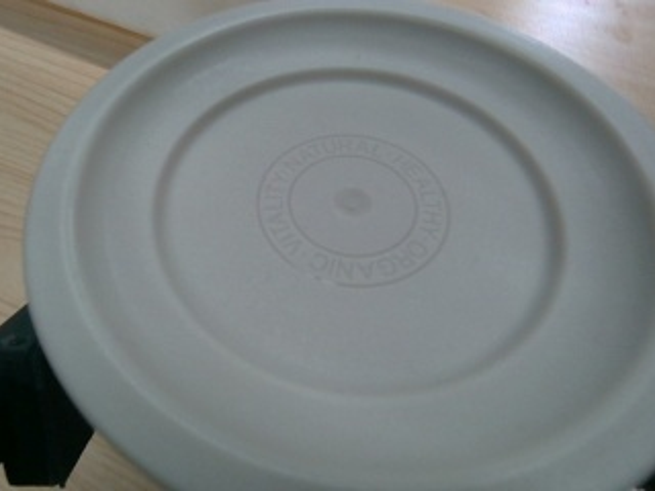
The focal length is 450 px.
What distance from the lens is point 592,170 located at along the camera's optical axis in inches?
3.32

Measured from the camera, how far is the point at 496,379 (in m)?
0.065

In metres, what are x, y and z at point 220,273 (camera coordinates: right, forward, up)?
(-0.018, 0.072, -0.005)

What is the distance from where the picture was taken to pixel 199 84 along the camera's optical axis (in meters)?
0.089

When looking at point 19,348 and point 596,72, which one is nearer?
point 19,348

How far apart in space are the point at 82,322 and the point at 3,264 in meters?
0.118

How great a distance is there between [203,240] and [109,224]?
0.052 ft

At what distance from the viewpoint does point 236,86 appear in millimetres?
91

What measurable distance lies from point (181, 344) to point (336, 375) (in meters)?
0.023

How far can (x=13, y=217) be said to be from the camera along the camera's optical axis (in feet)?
0.514

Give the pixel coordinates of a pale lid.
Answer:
[375,236]

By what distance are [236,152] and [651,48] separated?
243 mm

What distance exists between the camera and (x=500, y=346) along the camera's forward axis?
0.069 m

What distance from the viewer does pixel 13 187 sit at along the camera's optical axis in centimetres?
16.5

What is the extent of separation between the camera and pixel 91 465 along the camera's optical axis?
0.102m

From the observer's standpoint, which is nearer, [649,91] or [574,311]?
[574,311]

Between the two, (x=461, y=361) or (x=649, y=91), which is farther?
(x=649, y=91)

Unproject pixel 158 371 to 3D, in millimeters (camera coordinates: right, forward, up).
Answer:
(-23, 59, -17)
